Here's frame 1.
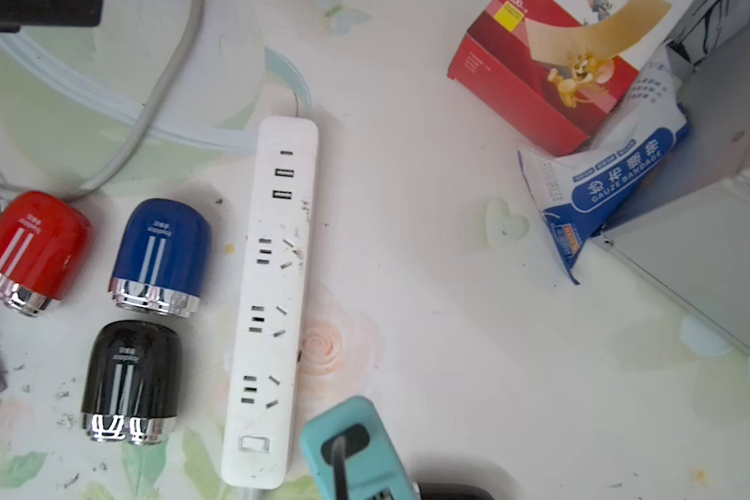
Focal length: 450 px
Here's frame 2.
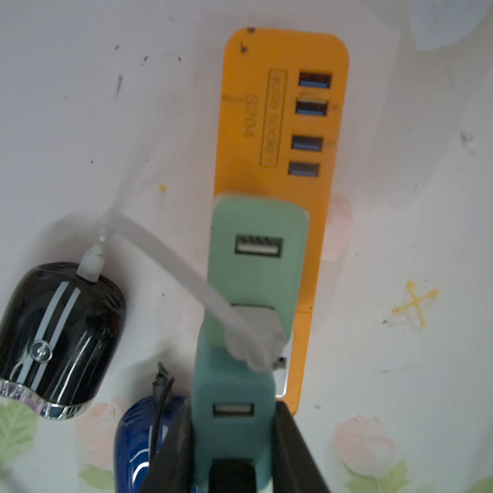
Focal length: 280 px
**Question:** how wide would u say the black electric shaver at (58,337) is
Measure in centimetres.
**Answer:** 5.8

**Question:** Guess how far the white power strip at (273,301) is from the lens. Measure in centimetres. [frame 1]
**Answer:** 28.9

